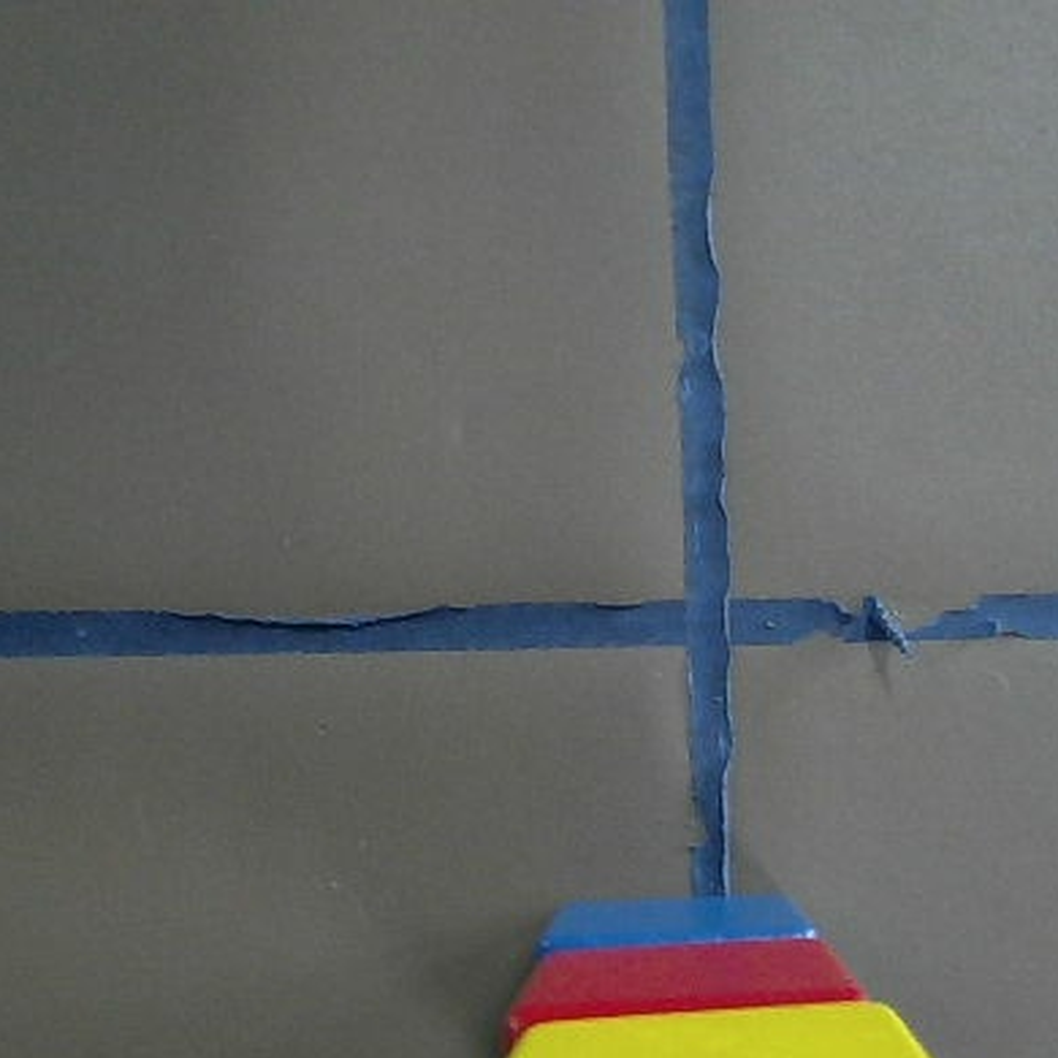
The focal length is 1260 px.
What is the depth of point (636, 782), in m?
0.269
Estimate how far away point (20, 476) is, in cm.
27.3
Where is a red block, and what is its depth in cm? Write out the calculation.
Location: (739, 975)
Edge pixels: (516, 1001), (836, 958)
Size in pixels = sqrt((836 - 516)^2 + (1001 - 958)^2) = 323 px
Physical size: about 4.9 cm
Distance = focal length * physical size / size in pixels = 1260 * 4.9 / 323 = 19.1 cm
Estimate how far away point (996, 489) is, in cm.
27.3
